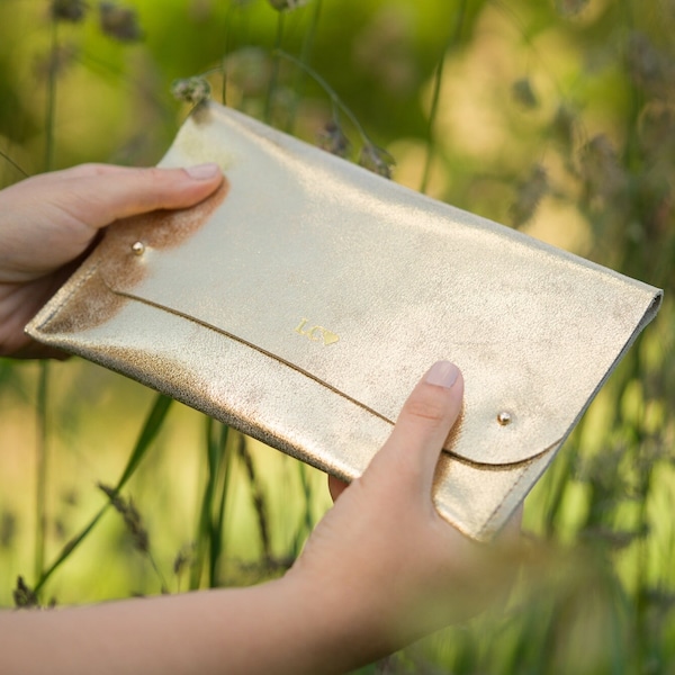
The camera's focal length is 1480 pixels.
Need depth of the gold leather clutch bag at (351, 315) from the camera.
599 mm.
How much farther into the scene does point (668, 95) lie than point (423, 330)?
90 mm.
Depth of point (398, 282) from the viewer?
600 mm.
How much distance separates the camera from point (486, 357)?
572 mm.
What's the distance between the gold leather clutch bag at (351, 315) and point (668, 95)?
193 mm.
